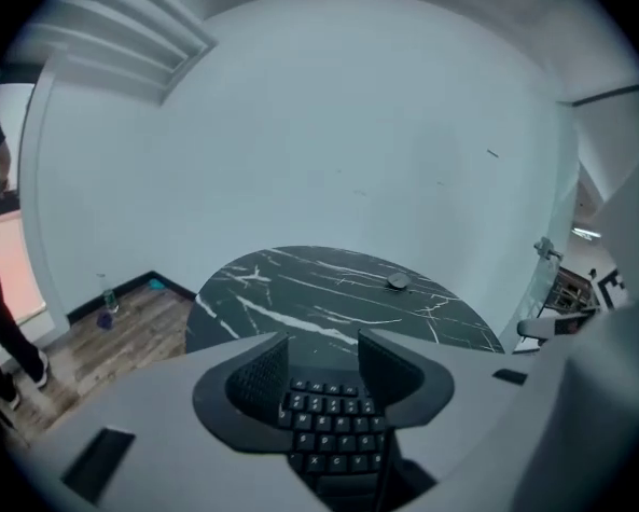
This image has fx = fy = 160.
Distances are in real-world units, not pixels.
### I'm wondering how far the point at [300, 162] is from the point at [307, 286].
~622 millimetres

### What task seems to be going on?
The gripper seems to be picking up or placing a black keyboard at a table.

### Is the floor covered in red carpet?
No, it's wood-look flooring.

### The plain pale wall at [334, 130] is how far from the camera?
That's 655 millimetres.

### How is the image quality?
It's a somewhat soft wide-angle image with strong fisheye distortion and dark corners.

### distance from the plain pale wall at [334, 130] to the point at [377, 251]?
approx 627 millimetres

